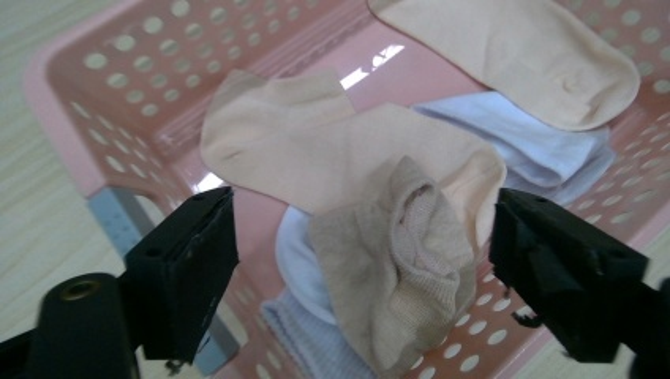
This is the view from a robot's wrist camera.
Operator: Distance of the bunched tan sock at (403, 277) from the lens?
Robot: 15.3 cm or so.
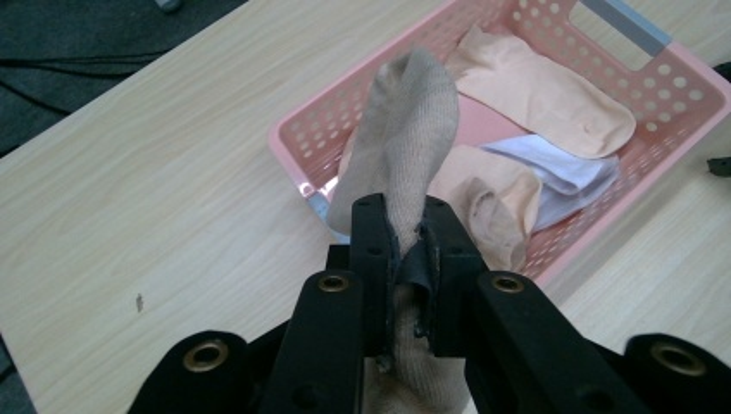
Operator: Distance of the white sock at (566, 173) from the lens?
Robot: 31.1 cm or so.
